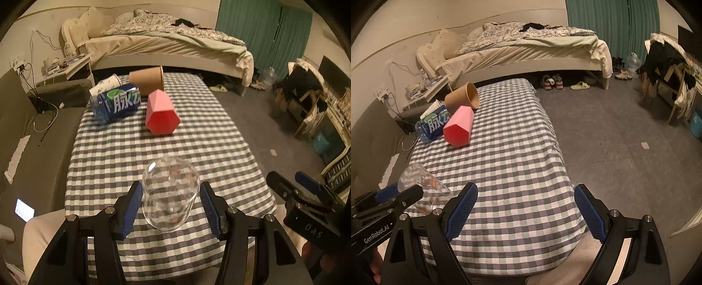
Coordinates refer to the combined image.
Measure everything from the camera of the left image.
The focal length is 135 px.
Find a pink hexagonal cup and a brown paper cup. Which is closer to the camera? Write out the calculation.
Pink hexagonal cup: pixel (161, 114), depth ≈ 23.7 cm
Brown paper cup: pixel (146, 80), depth ≈ 30.0 cm
Compare the depths: 23.7 < 30.0
Closer to the camera: pink hexagonal cup
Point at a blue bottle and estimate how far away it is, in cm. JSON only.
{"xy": [115, 103], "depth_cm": 25.5}
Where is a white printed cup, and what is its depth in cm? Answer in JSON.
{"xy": [105, 84], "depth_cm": 28.1}
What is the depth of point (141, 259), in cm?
14.3
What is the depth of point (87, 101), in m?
0.632
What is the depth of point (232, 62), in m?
1.123
